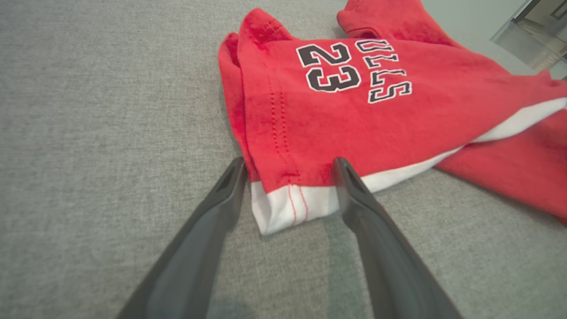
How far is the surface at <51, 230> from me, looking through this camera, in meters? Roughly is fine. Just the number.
0.07
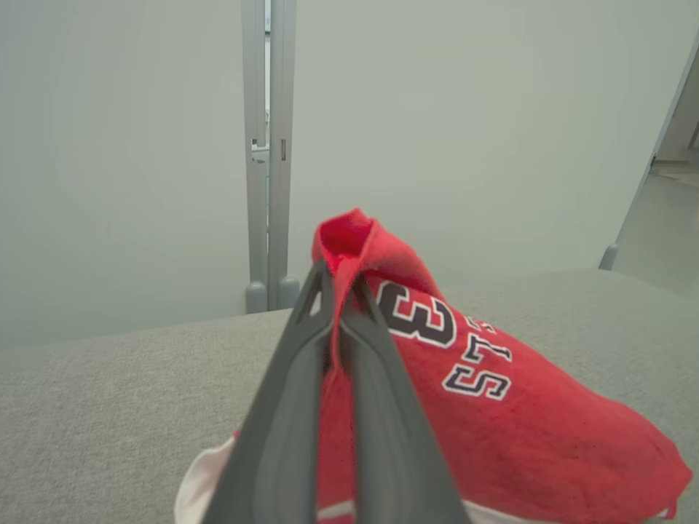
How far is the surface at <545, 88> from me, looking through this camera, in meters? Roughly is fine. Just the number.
0.74
